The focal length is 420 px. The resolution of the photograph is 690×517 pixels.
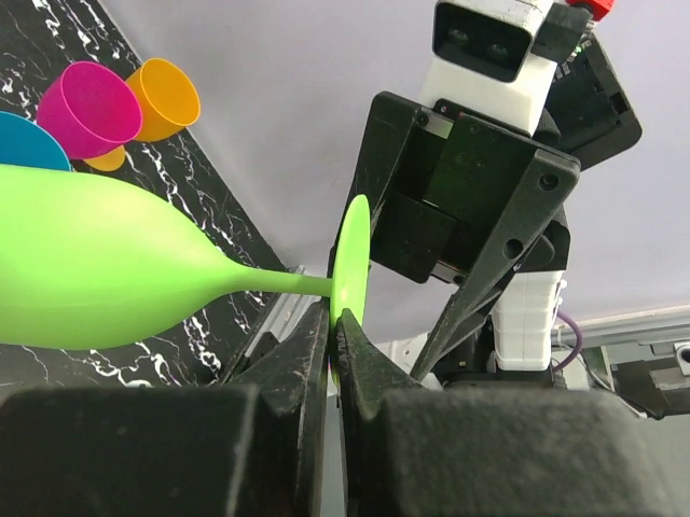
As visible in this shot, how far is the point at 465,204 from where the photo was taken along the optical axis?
218mm

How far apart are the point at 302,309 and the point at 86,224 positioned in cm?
75.4

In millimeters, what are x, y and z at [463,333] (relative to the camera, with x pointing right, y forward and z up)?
(63, 211, -36)

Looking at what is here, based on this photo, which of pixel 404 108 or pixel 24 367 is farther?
pixel 24 367

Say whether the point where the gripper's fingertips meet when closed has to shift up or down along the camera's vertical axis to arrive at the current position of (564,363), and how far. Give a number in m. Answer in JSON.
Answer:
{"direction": "down", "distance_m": 0.126}

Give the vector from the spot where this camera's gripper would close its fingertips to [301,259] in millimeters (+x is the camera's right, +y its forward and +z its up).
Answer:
(-75, 749, 24)

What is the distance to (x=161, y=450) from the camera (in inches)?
1.21

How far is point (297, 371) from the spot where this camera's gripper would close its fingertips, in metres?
0.06

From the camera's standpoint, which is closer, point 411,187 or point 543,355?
point 411,187

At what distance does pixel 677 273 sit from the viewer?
2.238 feet

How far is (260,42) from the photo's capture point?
2.129 ft

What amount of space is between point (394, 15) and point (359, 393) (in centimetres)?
62.6

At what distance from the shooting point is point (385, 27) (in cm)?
58.8

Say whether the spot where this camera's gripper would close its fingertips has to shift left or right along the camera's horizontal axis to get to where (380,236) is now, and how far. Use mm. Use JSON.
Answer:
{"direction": "right", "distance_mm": 27}

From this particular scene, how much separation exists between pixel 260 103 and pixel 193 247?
60.9cm

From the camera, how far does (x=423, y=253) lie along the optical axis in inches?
9.50

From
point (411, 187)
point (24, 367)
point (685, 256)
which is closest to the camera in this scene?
point (411, 187)

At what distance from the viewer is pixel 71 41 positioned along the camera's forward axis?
59.0 cm

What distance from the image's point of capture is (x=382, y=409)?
0.110 feet

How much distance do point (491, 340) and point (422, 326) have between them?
42.7cm

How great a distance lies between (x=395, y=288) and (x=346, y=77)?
42.4 cm

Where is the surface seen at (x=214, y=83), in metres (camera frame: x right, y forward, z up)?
(-0.209, 0.709, 0.301)

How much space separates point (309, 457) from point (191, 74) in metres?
0.77

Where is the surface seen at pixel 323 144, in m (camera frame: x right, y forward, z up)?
(-0.023, 0.721, 0.199)

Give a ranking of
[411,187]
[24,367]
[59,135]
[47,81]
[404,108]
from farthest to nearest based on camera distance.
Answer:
[47,81] > [24,367] > [59,135] > [411,187] > [404,108]

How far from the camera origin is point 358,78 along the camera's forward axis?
0.64 metres

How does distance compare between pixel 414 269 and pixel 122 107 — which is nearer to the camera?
pixel 414 269
